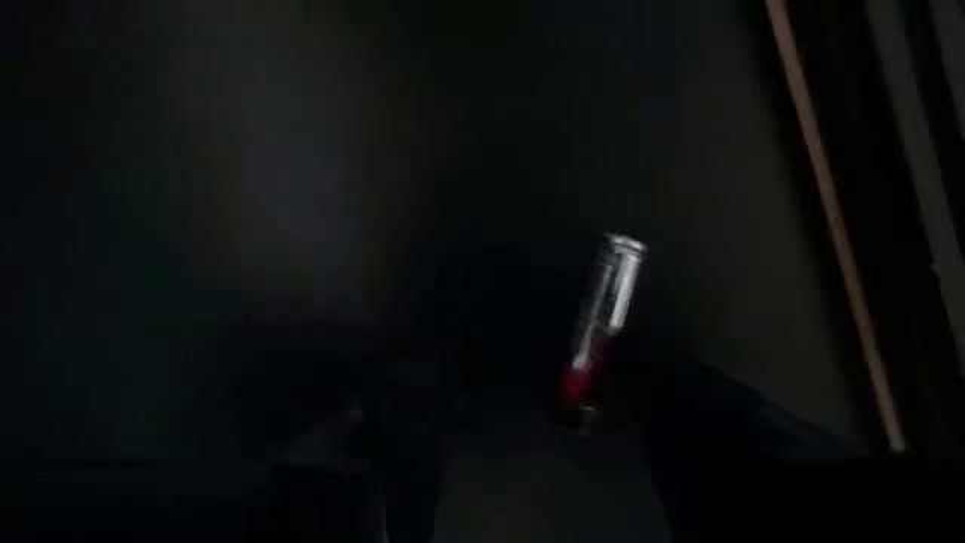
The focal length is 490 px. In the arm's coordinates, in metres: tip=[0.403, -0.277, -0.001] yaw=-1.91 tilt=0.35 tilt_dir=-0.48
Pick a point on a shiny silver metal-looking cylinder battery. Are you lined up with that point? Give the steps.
Shiny silver metal-looking cylinder battery: pixel (600, 320)
Spot straight below the gripper: (529, 351)
Error right in the image: about 0.015 m
Error up in the image: about 0.008 m
Image right, in the arm's axes = (cos(yaw), sin(yaw)) = (cos(-1.91), sin(-1.91)) = (-0.333, -0.943)
Image up, in the arm's axes = (-sin(yaw), cos(yaw)) = (0.943, -0.333)
Move = error right * image right + error up * image up = 0.015 * (-0.333, -0.943) + 0.008 * (0.943, -0.333) = (0.003, -0.017) m
New position = tip + move = (0.403, -0.277) + (0.003, -0.017) = (0.406, -0.294) m
Length of the move = sqrt(0.003^2 + (-0.017)^2) = 0.017 m
Lined up (within 0.02 m)? 0.017 < 0.02, so yes
